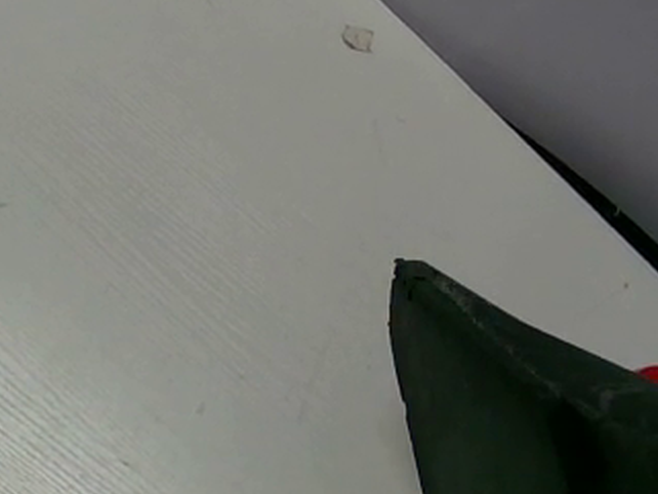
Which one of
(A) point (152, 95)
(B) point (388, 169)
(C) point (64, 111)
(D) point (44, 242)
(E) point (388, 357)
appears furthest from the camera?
(B) point (388, 169)

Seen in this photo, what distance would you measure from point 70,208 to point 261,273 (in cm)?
12.3

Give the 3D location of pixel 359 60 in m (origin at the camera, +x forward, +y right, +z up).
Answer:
(0.598, 0.022, 0.138)

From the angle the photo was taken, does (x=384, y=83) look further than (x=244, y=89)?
Yes

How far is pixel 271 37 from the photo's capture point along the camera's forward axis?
1.825 ft

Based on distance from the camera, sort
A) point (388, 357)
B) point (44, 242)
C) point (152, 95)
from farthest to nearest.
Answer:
point (388, 357) → point (152, 95) → point (44, 242)

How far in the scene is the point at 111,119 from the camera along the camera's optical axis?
46.3cm

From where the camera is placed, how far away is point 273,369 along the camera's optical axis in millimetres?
474

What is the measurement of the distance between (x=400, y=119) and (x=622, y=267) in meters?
0.227

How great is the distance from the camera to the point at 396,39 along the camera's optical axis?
62.9 centimetres

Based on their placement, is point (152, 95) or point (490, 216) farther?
point (490, 216)

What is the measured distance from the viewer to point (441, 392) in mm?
126

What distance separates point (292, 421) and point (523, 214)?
27.2 cm

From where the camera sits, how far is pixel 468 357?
114 millimetres

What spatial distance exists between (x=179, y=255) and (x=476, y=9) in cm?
32.4

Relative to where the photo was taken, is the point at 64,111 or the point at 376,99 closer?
the point at 64,111

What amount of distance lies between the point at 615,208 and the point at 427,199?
235 mm

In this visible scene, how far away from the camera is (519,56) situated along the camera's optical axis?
65.6 cm

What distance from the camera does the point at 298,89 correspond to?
0.554 meters

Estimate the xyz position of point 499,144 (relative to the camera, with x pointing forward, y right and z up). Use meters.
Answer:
(0.657, 0.131, 0.081)

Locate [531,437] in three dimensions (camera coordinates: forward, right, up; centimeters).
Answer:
(9.5, 2.2, -2.1)

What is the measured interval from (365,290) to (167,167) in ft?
0.499

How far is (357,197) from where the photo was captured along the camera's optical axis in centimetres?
55.4
